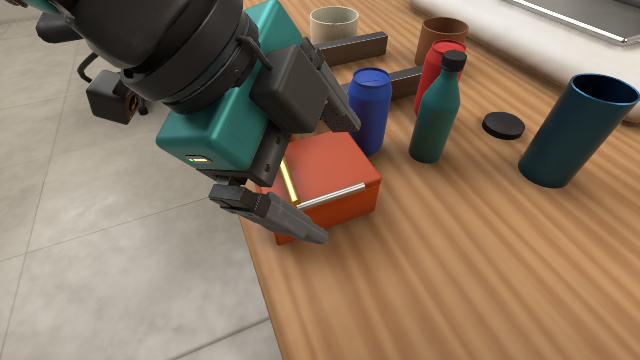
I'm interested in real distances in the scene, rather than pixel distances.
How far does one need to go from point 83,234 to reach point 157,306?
49.2 cm

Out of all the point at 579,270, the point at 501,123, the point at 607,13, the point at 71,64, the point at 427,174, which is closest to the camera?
the point at 579,270

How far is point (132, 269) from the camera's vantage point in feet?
3.693

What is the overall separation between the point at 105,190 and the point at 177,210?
381 mm

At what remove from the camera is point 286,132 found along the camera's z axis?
0.577 ft

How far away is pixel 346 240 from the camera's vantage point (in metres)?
0.333

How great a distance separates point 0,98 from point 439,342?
2752 mm

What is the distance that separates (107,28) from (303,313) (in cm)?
25.2

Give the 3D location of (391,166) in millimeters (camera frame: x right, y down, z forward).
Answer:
(95, -18, 409)

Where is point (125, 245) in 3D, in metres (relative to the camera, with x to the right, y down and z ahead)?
(-0.754, 0.254, 1.195)

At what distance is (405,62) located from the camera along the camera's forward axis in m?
0.606

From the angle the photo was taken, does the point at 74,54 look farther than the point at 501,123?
Yes

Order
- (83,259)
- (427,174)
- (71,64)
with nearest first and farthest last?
(427,174)
(83,259)
(71,64)

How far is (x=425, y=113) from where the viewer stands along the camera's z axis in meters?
0.362

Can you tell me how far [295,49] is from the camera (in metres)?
0.152

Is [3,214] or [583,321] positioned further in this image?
[3,214]

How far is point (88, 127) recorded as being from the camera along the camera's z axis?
171.0 centimetres

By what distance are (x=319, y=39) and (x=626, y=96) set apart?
0.490 m

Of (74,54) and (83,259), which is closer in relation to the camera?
(83,259)

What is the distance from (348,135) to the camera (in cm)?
35.9

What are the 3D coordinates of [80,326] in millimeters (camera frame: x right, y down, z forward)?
(-771, 472, 993)

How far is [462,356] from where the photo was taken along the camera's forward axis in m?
0.256

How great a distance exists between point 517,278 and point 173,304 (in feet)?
3.466
